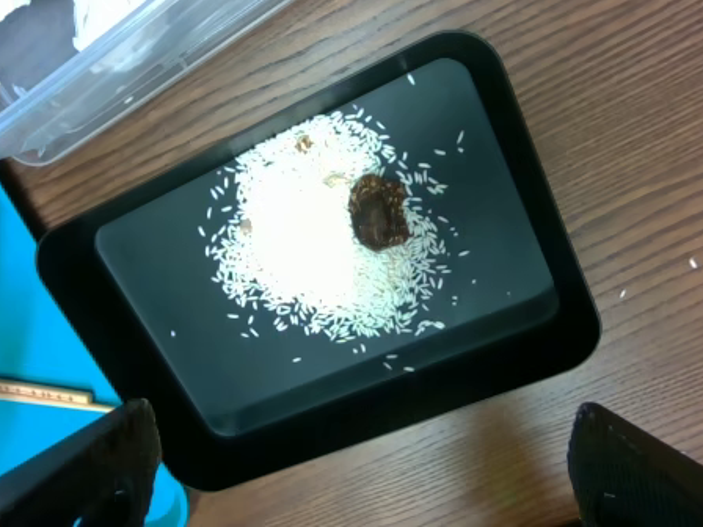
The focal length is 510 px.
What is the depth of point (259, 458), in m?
0.33
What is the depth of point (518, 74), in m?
0.27
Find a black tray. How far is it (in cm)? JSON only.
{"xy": [251, 416], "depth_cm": 34.7}
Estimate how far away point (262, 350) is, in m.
0.33
